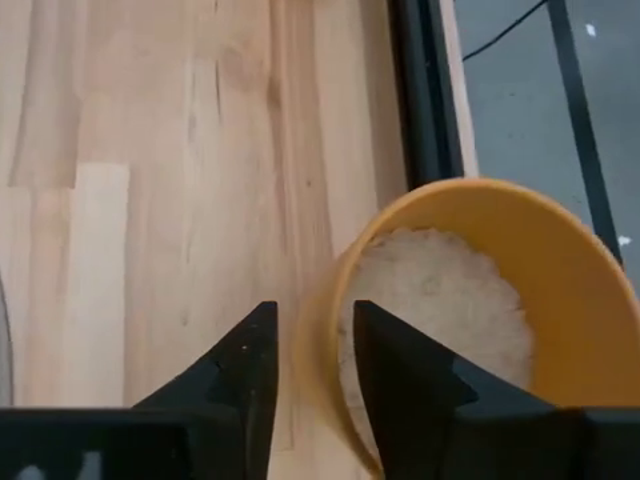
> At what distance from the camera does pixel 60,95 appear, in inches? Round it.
That's 7in.
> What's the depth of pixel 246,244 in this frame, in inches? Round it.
The depth is 8in.
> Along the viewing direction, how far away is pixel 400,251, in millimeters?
Estimated at 133mm.
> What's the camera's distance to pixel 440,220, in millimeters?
Roughly 130mm from the viewpoint.
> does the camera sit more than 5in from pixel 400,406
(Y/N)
N
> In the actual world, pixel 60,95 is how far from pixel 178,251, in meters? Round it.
Straight line: 0.09m.
